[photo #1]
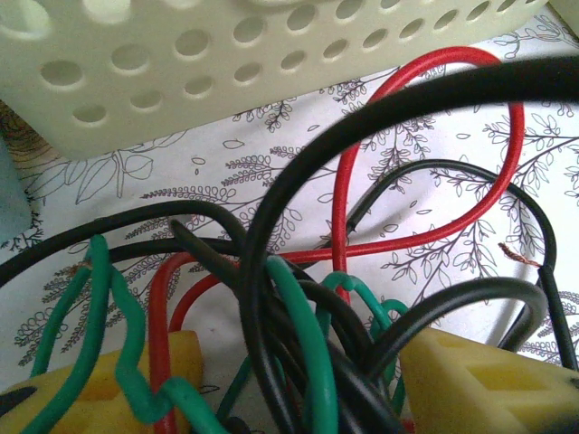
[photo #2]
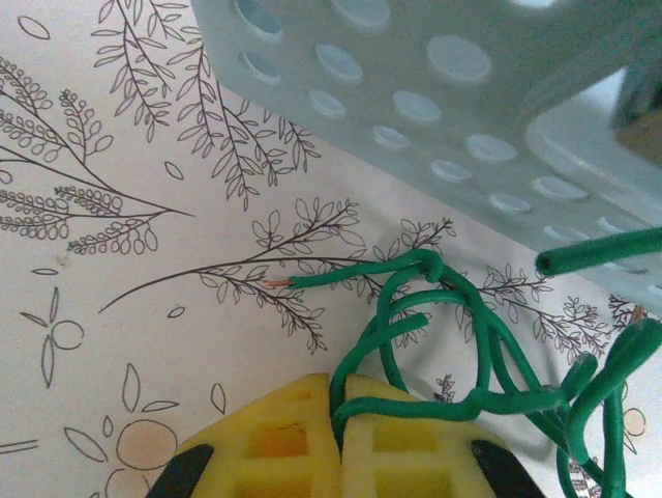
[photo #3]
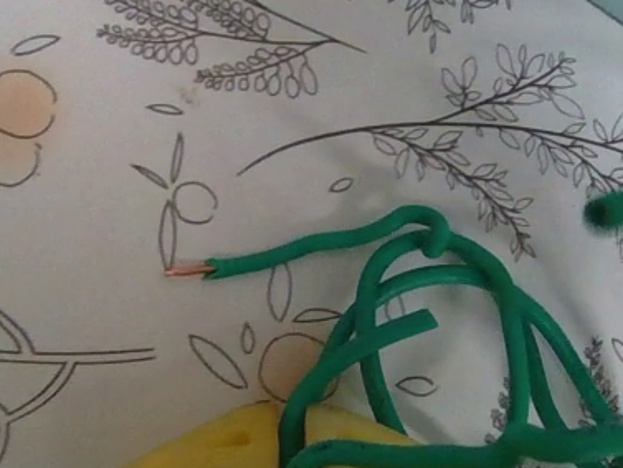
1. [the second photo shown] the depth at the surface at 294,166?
10.2 centimeters.
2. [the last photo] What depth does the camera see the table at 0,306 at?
Somewhere near 8.9 centimeters.
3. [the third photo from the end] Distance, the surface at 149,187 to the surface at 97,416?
Around 7.1 centimeters.
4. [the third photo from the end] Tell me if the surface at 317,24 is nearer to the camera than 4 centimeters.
Nope.
